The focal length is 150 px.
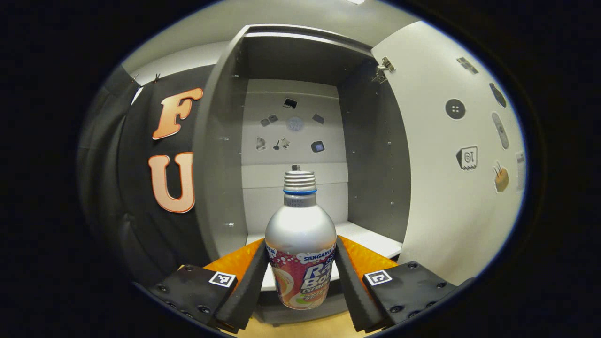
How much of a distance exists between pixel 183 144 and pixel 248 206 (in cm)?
46.9

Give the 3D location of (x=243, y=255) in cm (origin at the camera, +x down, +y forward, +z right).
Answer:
(7.7, 9.9, -4.5)

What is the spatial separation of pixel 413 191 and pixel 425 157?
79 mm

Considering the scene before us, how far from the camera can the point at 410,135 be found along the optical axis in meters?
0.233

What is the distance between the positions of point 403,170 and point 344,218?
32.2 centimetres

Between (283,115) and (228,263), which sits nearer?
(228,263)

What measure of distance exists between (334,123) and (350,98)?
0.128 meters

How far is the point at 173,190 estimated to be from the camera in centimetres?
50.2

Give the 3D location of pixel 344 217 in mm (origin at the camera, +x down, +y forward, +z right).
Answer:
(191, 513, 167)

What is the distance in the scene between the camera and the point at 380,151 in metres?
0.347

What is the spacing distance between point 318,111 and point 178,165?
25.82 inches

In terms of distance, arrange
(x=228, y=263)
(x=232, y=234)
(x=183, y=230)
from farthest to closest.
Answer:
(x=183, y=230) > (x=232, y=234) > (x=228, y=263)

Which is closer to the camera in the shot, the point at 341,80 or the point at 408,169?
the point at 408,169

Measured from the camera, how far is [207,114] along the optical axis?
0.147 metres

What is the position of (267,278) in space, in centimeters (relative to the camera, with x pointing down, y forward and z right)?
(21.4, 19.8, -5.6)

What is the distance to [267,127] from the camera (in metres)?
0.469

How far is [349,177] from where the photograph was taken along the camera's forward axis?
505 millimetres

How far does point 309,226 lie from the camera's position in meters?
0.100

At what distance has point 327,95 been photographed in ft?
1.743

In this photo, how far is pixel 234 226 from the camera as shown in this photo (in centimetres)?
26.9

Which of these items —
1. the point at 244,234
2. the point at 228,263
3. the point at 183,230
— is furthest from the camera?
the point at 183,230

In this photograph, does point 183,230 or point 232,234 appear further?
point 183,230

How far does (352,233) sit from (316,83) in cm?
63.9
